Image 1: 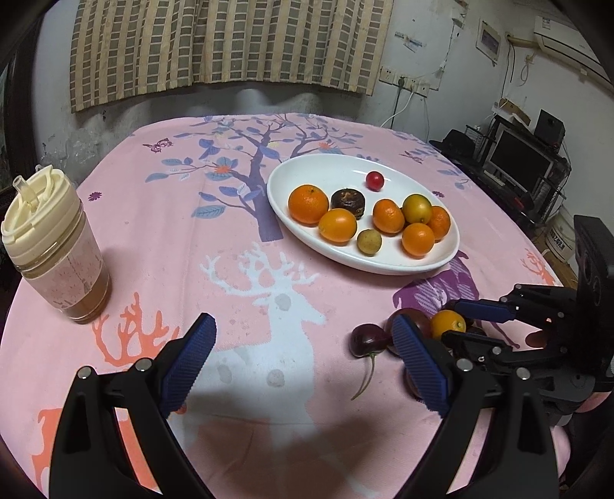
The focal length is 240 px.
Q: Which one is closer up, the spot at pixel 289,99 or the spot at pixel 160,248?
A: The spot at pixel 160,248
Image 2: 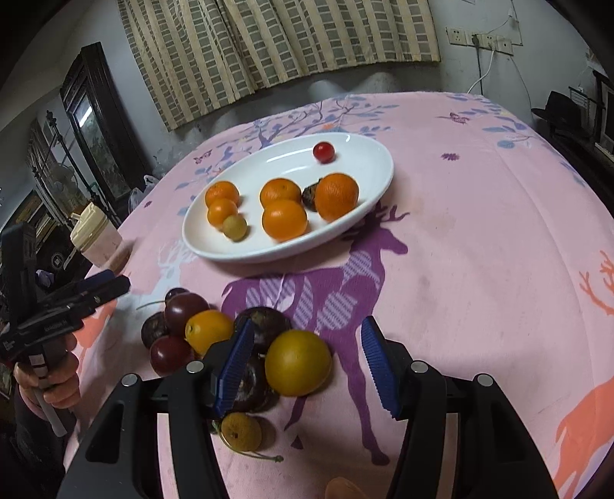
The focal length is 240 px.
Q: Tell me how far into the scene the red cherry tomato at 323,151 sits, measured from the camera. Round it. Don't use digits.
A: Twenty-nine centimetres
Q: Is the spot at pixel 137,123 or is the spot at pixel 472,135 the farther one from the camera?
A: The spot at pixel 137,123
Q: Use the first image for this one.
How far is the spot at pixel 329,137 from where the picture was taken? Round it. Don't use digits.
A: Fifty centimetres
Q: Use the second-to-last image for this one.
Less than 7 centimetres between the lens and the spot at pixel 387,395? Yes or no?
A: No
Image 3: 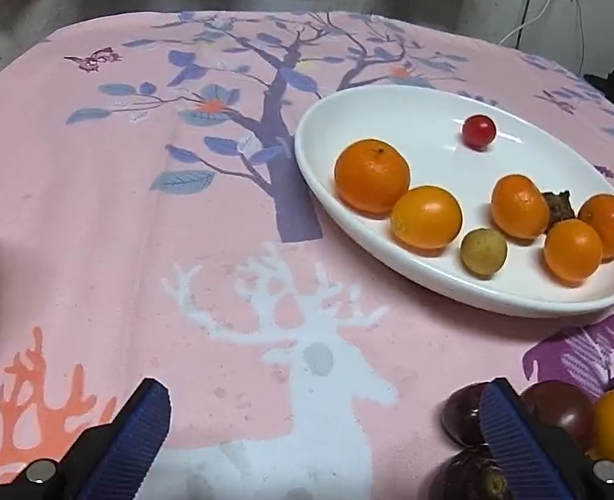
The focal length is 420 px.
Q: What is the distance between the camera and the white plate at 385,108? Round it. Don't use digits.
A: Thirty-four centimetres
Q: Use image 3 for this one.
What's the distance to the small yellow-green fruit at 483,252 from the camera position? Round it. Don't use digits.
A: Twenty-one centimetres
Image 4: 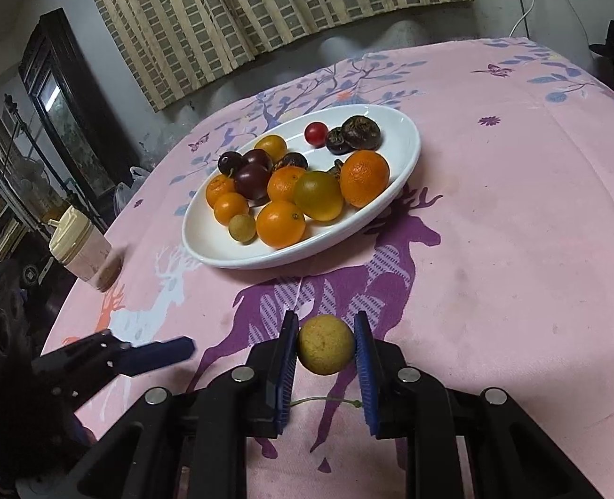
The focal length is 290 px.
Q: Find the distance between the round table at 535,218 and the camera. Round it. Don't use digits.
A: Fifteen centimetres
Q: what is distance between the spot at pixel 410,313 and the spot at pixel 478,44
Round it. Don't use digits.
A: Sixty-one centimetres
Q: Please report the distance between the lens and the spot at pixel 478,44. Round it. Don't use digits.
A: Forty-one centimetres
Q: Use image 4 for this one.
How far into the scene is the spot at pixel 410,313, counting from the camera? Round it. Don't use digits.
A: Sixteen centimetres
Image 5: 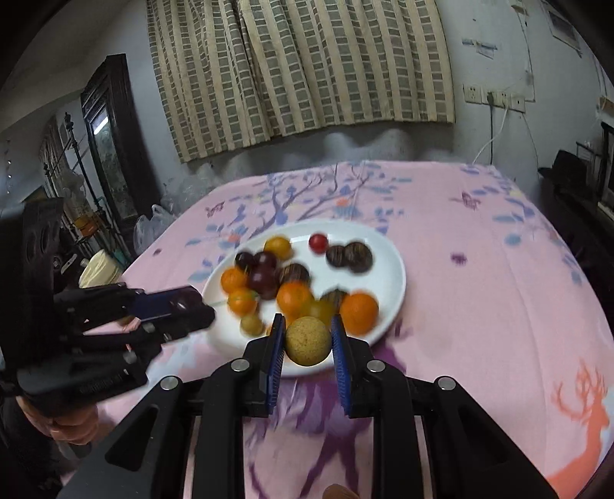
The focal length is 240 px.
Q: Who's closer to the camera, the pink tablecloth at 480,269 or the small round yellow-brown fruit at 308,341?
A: The small round yellow-brown fruit
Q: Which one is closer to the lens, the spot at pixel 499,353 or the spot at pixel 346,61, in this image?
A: The spot at pixel 499,353
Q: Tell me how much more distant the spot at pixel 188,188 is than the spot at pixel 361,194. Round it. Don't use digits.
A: Sixty-seven centimetres
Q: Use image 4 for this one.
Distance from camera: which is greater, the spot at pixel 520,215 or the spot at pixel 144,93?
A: The spot at pixel 144,93
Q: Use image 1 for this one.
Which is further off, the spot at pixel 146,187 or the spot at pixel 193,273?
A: The spot at pixel 146,187
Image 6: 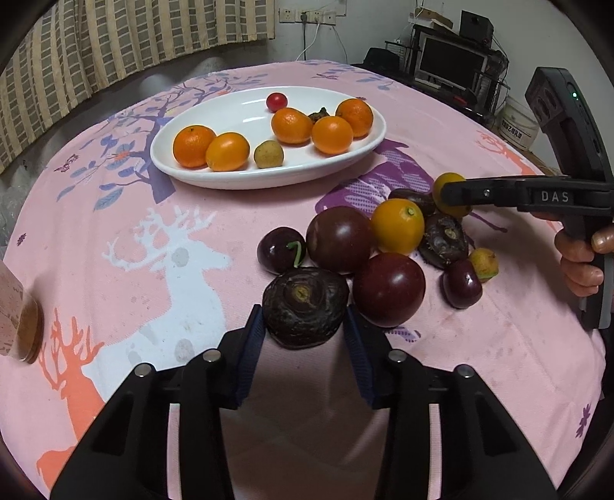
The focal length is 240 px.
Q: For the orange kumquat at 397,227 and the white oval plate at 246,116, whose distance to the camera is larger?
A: The white oval plate
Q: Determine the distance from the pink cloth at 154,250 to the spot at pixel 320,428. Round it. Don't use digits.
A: Sixteen centimetres
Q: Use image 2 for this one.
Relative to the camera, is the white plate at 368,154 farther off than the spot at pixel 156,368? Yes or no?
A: Yes
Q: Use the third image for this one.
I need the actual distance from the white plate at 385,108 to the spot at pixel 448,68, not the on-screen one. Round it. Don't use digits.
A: Twenty-five centimetres
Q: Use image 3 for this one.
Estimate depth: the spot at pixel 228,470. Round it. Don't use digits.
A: Fourteen centimetres
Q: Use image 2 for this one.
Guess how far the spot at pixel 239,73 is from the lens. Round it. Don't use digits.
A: Seventy centimetres
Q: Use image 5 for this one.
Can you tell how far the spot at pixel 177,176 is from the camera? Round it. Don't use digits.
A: One hundred thirty-four centimetres
